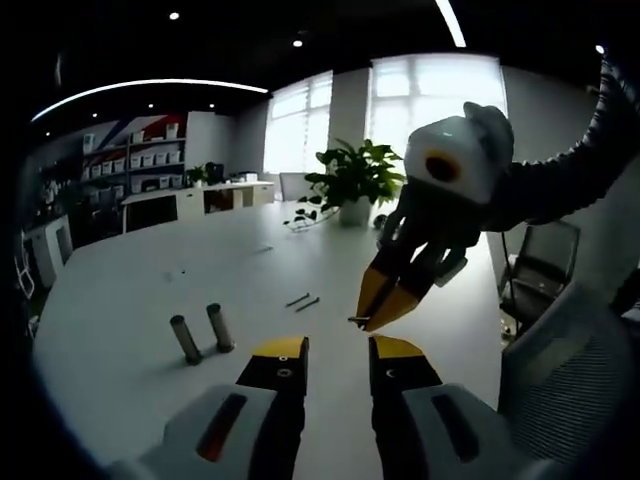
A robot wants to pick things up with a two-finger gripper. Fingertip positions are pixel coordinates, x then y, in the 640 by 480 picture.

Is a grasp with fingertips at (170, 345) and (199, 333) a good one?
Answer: Yes

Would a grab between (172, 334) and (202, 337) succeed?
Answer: Yes

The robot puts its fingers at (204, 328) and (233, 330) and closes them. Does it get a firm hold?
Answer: Yes

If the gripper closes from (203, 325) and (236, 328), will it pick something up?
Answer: Yes

